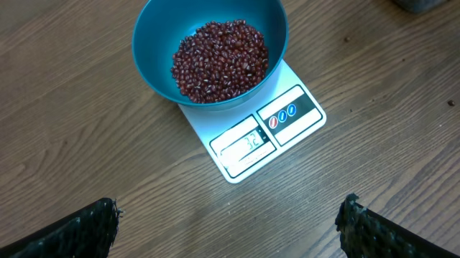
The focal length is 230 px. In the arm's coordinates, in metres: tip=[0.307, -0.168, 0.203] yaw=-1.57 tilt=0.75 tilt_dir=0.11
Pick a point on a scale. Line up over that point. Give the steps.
Scale: pixel (246, 132)
Going straight down, the gripper lands at: (246, 203)
Gap right in the picture ≈ 0.002 m
Gap up in the picture ≈ 0.088 m
Picture right, in the arm's axes = (cos(yaw), sin(yaw)) = (cos(-1.57), sin(-1.57)) = (0.001, -1.000)
Picture up, in the arm's axes = (-sin(yaw), cos(yaw)) = (1.000, 0.001)
Move = gap right × picture right + gap up × picture up = 0.002 × (0.001, -1.000) + 0.088 × (1.000, 0.001) = (0.088, -0.002) m
Goal = tip + move = (0.307, -0.168) + (0.088, -0.002) = (0.395, -0.170) m
Distance to move = √(0.088² + (-0.002)²) = 0.088 m
Lined up already (within 0.02 m)? 0.088 ≥ 0.02, so no
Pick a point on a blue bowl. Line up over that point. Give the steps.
Blue bowl: pixel (169, 18)
Going straight down, the gripper lands at: (246, 203)
Gap right in the picture ≈ -0.092 m
Gap up in the picture ≈ 0.223 m
Picture right, in the arm's axes = (cos(yaw), sin(yaw)) = (cos(-1.57), sin(-1.57)) = (0.001, -1.000)
Picture up, in the arm's axes = (-sin(yaw), cos(yaw)) = (1.000, 0.001)
Move = gap right × picture right + gap up × picture up = -0.092 × (0.001, -1.000) + 0.223 × (1.000, 0.001) = (0.223, 0.092) m
Goal = tip + move = (0.307, -0.168) + (0.223, 0.092) = (0.530, -0.076) m
Distance to move = √(0.223² + 0.092²) = 0.241 m
Lined up already (within 0.02 m)? 0.241 ≥ 0.02, so no
